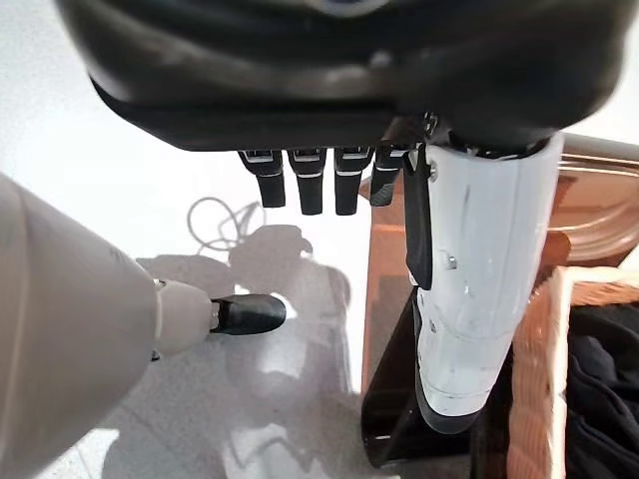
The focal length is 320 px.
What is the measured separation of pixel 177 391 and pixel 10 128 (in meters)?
0.486

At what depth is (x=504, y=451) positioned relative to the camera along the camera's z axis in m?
0.254

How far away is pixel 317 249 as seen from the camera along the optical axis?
0.550 metres

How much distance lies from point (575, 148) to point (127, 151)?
60.2 centimetres

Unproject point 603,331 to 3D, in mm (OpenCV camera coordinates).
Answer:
(176, 62, 205)

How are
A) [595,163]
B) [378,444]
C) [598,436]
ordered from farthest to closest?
[378,444]
[595,163]
[598,436]

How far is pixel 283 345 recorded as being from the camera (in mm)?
508

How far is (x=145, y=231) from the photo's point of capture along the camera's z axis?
51.0cm

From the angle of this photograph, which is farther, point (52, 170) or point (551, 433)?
point (52, 170)

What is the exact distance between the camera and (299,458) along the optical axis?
0.477 metres

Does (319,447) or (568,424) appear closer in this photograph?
(568,424)

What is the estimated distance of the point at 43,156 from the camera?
505mm

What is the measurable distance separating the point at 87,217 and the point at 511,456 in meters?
0.603

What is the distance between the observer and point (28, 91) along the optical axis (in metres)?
0.522

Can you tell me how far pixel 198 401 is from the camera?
472 millimetres

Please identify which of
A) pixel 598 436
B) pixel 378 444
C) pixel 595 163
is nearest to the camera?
pixel 598 436

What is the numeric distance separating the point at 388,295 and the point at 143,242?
1.332ft

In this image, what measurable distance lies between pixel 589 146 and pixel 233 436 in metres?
0.554

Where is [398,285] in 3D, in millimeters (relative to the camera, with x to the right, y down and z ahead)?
(123, 88, 560)

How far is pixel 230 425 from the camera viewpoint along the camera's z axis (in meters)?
0.472

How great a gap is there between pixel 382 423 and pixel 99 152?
23.85 inches

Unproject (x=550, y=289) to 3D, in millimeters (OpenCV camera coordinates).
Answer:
(143, 35, 207)

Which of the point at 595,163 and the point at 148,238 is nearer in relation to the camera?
the point at 595,163
